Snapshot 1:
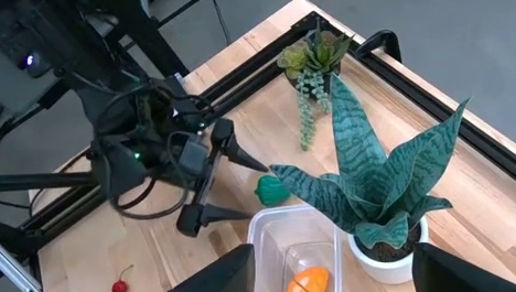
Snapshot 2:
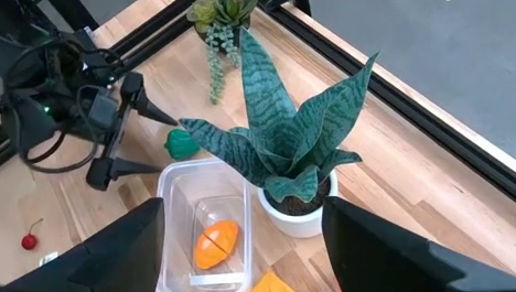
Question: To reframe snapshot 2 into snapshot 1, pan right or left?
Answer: Left.

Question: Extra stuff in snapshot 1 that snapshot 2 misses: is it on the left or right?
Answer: Left.

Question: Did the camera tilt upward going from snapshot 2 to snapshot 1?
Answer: Yes.

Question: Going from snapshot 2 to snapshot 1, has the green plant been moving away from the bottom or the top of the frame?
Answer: The top.

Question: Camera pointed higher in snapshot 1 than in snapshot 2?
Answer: Yes.

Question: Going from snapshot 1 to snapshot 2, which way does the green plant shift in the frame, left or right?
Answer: Left.

